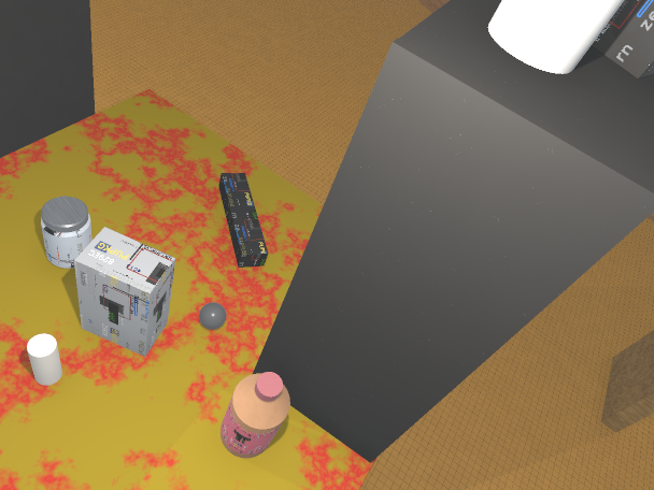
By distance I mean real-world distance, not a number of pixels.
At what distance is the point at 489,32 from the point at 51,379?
0.62 m

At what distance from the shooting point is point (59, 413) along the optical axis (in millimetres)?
628

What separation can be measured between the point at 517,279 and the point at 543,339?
200.8cm

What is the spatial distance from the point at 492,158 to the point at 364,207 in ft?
0.40

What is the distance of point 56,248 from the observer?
2.346ft

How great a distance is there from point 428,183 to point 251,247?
0.48m

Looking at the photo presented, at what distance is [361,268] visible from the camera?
0.49 meters

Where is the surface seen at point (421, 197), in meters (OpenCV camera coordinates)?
(0.076, -0.039, 0.413)

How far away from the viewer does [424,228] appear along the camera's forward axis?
1.407 feet

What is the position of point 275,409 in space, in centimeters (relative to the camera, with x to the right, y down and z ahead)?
(-5.8, 19.0, 58.6)

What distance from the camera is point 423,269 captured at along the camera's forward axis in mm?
455

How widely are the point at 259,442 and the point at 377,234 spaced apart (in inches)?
12.64

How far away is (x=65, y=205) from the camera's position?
0.71 meters

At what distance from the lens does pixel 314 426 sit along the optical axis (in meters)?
0.71

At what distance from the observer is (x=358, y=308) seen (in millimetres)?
530

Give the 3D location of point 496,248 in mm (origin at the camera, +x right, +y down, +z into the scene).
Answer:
(134, 3, 406)

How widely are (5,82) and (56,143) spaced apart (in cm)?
20.7

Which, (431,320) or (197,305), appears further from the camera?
(197,305)

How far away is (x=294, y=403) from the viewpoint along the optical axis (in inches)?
28.11
